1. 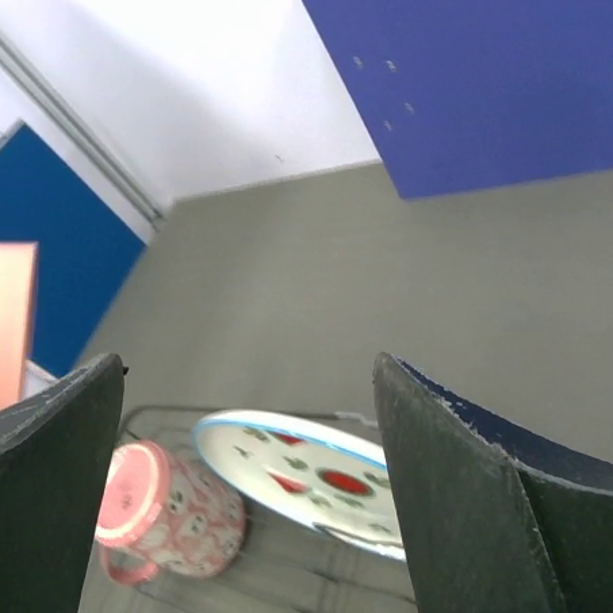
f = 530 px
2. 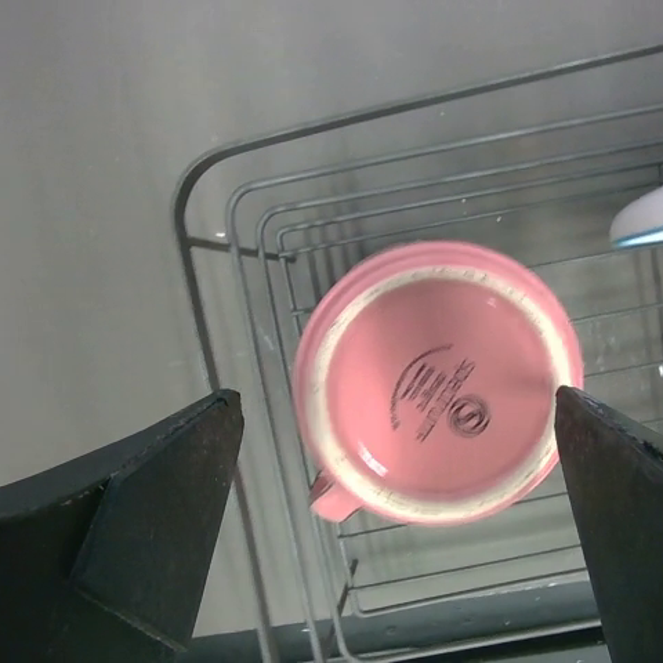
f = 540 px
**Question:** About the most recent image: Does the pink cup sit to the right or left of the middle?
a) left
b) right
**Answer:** b

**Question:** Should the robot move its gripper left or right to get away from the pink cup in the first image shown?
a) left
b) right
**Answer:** b

